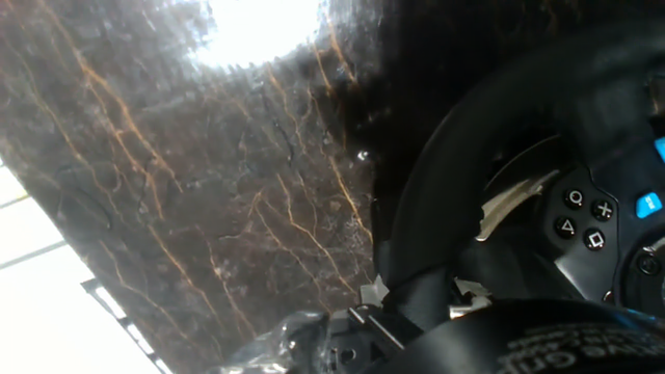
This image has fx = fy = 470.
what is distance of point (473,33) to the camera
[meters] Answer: The estimated depth of point (473,33) from the camera is 0.309 m.
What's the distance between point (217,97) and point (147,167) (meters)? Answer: The distance from point (217,97) to point (147,167) is 0.075 m.
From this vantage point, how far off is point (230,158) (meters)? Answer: The distance from the camera to point (230,158) is 0.337 m.
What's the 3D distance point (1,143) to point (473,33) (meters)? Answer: Measured point to point, point (1,143) and point (473,33) are 0.327 m apart.
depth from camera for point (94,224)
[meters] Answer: Measured from the camera, point (94,224) is 0.356 m away.
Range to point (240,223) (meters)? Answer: The z-distance from the camera to point (240,223) is 0.363 m.
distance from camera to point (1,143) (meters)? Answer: In camera coordinates, point (1,143) has a depth of 0.323 m.
